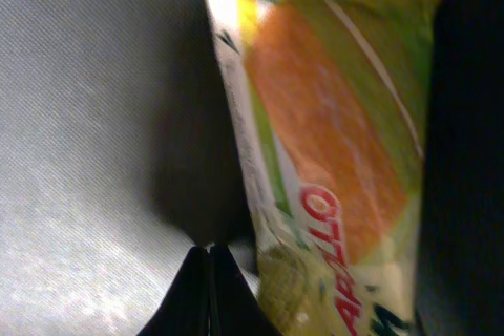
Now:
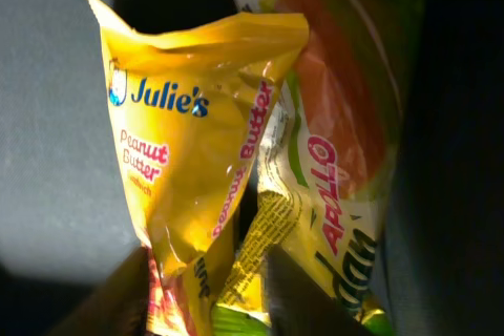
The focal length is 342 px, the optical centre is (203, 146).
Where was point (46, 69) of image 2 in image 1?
out of view
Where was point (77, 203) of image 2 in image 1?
[22, 265]
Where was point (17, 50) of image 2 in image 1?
out of view
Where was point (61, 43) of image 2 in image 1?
[7, 59]
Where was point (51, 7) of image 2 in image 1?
out of view
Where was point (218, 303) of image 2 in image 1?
out of view
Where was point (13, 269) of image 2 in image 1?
out of view
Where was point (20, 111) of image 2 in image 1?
out of view
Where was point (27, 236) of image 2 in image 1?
out of view
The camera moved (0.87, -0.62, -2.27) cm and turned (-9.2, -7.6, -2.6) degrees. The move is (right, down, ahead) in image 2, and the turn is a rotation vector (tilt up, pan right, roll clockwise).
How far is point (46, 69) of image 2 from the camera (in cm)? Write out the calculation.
Match in image 1: out of view, so can't triangulate
Estimated depth ~ 12.4 cm
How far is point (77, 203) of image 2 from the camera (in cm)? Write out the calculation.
Match in image 1: (22, 265)
Lens distortion: small
With the camera's turn undone = (22, 265) rotated by (9.2, 7.6, 2.6) degrees = (79, 195)
Shift in y = 195 - 203 = -8 px, too small to triangulate
Estimated depth ~ 14.4 cm
